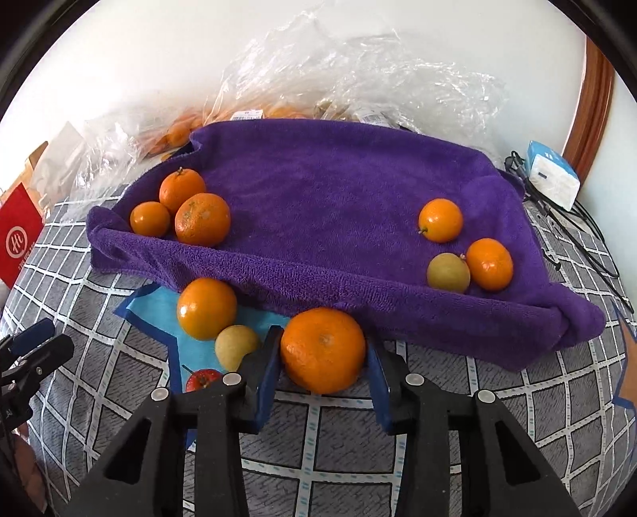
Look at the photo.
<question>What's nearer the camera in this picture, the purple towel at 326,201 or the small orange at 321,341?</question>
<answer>The small orange, it seems.</answer>
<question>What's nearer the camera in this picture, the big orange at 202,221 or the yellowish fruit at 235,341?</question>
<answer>The yellowish fruit, it seems.</answer>
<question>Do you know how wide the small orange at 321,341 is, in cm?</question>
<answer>Approximately 3.6 centimeters.</answer>
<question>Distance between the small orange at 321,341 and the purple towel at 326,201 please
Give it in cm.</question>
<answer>Around 12.5 centimeters.</answer>
